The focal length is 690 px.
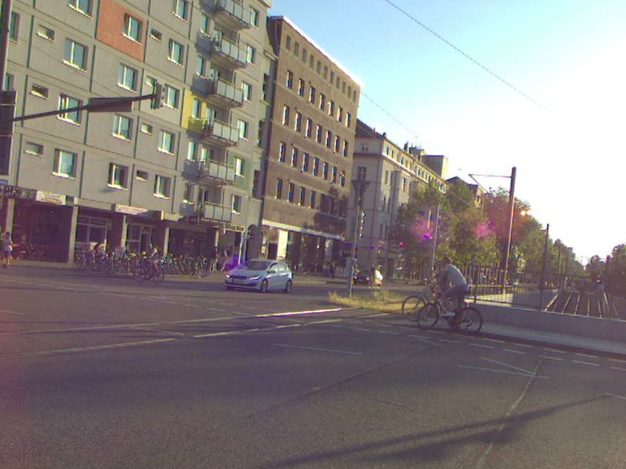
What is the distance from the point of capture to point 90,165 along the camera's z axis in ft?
126

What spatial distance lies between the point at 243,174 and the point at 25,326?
45.3m

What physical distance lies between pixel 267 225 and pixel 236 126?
9.60m

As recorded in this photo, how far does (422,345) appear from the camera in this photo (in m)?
12.9

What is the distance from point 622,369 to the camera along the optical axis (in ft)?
42.3

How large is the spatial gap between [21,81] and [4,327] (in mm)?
27512

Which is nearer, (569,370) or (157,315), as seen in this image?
(569,370)

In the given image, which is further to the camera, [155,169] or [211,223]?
[211,223]

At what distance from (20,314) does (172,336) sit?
9.20 feet

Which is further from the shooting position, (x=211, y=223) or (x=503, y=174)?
(x=211, y=223)

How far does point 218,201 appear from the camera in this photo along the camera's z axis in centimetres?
5149

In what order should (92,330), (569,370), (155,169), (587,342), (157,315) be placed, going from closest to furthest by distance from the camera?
1. (92,330)
2. (569,370)
3. (157,315)
4. (587,342)
5. (155,169)

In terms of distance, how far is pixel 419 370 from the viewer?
9.55 meters

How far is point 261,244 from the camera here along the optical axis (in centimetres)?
5838

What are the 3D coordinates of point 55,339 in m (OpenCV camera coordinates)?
(-3.39, 1.33, 9.02)

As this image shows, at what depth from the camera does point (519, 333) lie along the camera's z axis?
672 inches

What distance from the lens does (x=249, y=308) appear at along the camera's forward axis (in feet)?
57.1

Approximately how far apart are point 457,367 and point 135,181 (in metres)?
34.9

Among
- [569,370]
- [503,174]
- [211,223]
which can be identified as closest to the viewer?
[569,370]

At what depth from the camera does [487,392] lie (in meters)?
8.52

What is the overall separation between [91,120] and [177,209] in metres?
9.89

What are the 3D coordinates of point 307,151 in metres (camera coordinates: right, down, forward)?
(-0.61, -7.55, 65.86)

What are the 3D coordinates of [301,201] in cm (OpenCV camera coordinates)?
(-115, -296, 6571)
